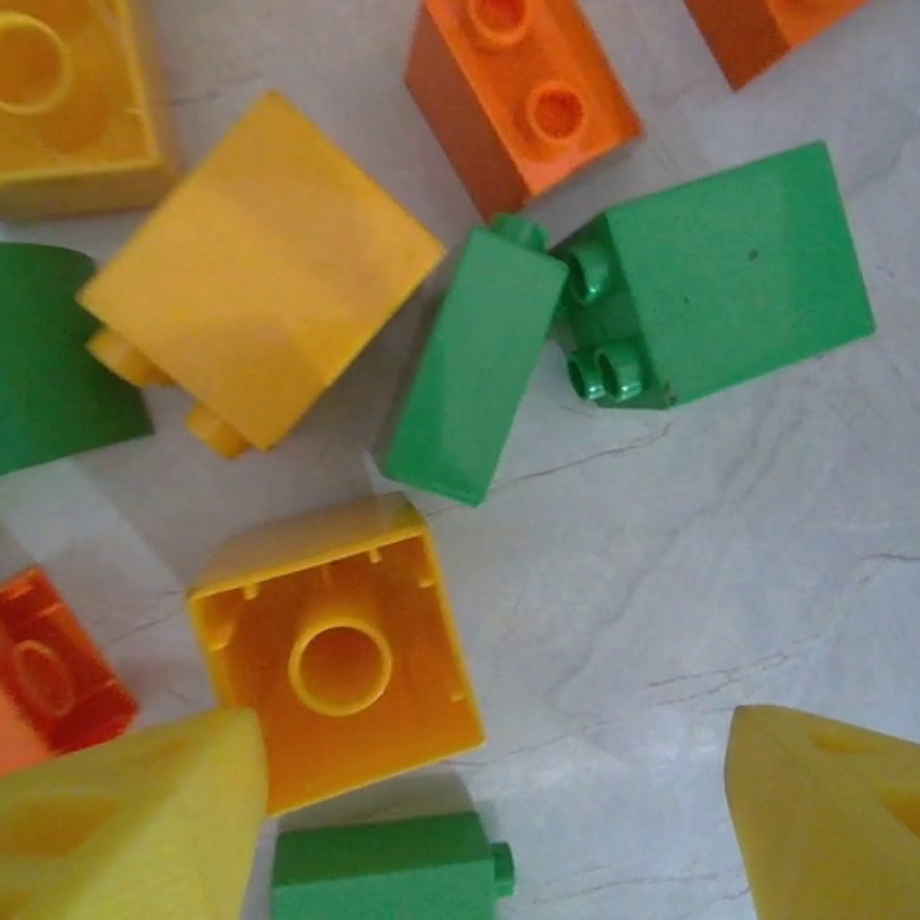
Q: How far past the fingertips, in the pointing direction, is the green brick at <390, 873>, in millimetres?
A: 16 mm
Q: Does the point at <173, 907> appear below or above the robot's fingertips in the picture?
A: below
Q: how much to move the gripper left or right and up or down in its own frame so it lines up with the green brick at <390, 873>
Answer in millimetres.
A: 18 mm to the left, 47 mm down
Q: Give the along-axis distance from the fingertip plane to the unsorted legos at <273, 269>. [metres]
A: 0.034 m
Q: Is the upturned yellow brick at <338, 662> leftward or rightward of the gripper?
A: left
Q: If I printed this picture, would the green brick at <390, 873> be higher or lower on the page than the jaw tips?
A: lower
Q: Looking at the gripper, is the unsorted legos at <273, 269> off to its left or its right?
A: left
